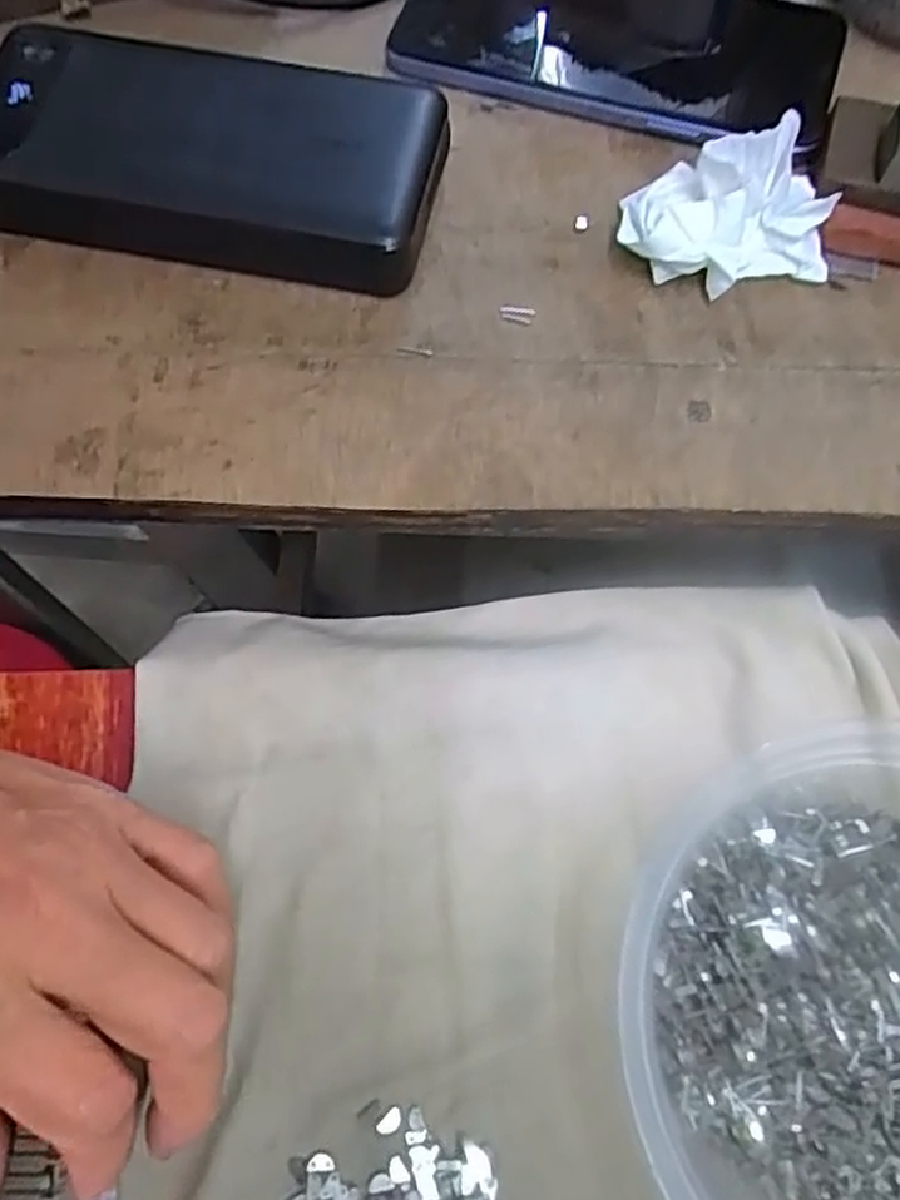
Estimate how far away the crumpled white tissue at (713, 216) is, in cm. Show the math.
Edge pixels: (618, 205), (836, 205)
Physical span ≈ 7.0 cm
Apparent span = 836 - 618 = 218 px
Focal length ≈ 860 px
Depth = focal length × physical span / apparent span = 860 × 7.0 / 218 = 27.6 cm
